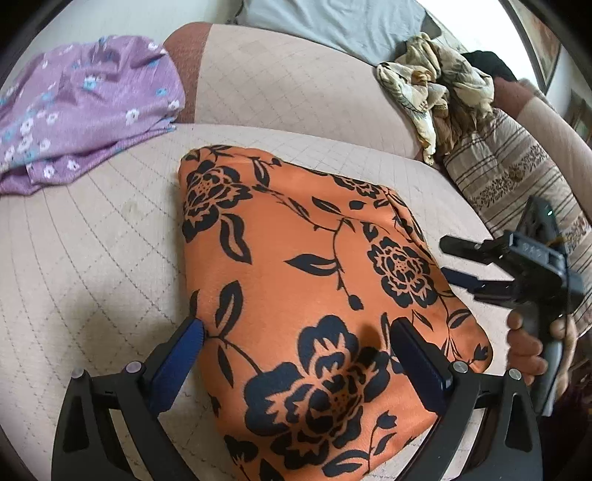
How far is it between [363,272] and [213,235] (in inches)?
3.86

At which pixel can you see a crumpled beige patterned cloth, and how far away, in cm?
[437,93], 42.8 cm

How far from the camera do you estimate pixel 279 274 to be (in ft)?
0.371

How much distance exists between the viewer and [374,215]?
21.0 centimetres

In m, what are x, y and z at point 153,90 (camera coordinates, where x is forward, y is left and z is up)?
(0.238, 0.223, 0.258)

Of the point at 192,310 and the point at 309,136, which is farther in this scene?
the point at 309,136

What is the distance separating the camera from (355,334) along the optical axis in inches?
4.44

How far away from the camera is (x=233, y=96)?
0.332m

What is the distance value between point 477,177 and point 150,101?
2.651 ft

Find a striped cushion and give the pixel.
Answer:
(518, 178)

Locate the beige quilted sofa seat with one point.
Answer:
(85, 259)

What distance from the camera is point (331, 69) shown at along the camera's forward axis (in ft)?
1.190

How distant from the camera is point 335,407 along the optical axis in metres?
0.087

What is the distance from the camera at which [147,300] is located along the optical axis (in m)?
0.137

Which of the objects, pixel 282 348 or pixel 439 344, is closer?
pixel 282 348

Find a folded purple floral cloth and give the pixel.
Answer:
[74, 111]

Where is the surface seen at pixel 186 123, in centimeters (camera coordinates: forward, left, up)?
(32.9, 19.6, 23.6)

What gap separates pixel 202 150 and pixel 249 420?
19.7cm

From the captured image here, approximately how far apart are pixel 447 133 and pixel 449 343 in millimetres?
667

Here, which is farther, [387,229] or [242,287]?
[387,229]

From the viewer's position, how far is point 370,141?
0.496 meters
